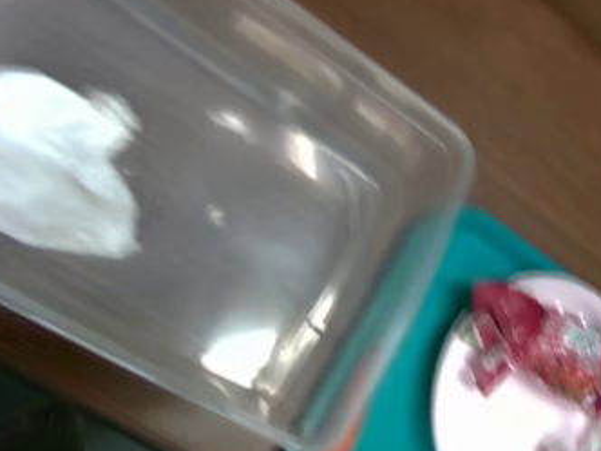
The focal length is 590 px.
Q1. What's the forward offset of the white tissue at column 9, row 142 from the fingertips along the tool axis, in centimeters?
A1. 22.7 cm or so.

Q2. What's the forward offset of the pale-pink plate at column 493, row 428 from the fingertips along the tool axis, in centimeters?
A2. 23.1 cm or so.

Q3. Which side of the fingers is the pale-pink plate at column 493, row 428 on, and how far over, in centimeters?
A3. It's 9.0 cm to the right.

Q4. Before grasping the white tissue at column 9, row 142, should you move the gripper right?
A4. No.

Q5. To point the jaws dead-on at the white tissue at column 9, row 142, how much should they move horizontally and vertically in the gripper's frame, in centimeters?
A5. It's 18.9 cm to the left and 2.8 cm down.

